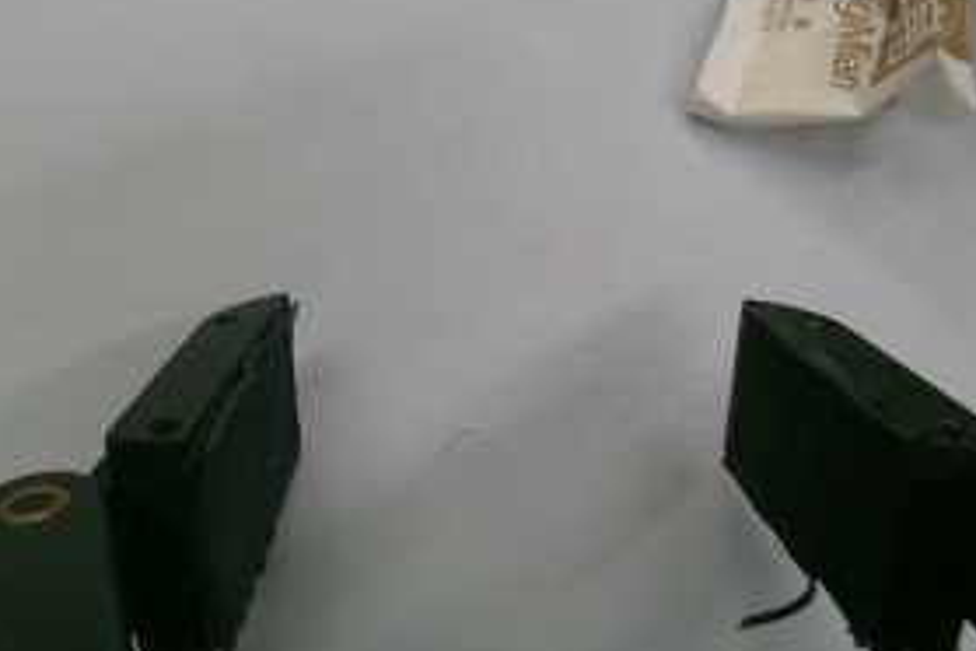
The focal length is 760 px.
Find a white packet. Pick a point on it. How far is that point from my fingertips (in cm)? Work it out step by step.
Where the fingertips would meet: pixel (512, 362), depth ≈ 11.4 cm
White packet: pixel (841, 36), depth ≈ 13.6 cm
Forward = object depth - fingertip depth = 13.6 - 11.4 = 2.2 cm
Right of the fingertips ≈ 6.1 cm
Down from the fingertips ≈ -5.7 cm
Straight-line distance = √(forward² + right² + down²) = √(2.2² + 6.1² + (-5.7)²) = 8.6 cm
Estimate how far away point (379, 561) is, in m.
0.103
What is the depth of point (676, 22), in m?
0.147
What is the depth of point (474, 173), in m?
0.129
